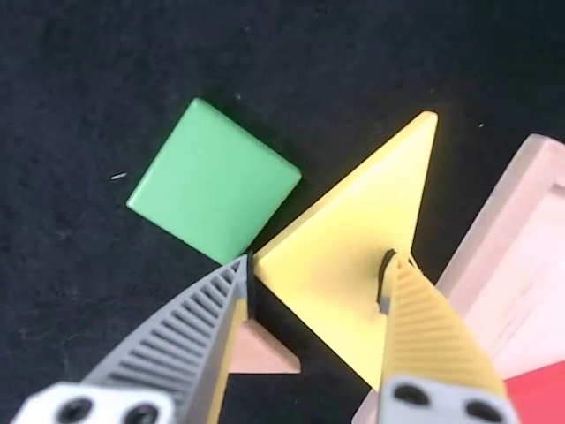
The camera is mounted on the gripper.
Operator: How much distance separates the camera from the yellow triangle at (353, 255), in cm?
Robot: 11.8 centimetres.
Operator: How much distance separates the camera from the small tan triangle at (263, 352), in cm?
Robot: 13.1 centimetres.
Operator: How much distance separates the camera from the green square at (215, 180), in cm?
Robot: 11.0 centimetres.
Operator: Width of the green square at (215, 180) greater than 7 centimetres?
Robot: No.
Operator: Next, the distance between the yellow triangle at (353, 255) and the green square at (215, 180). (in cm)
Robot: 4.6 centimetres.
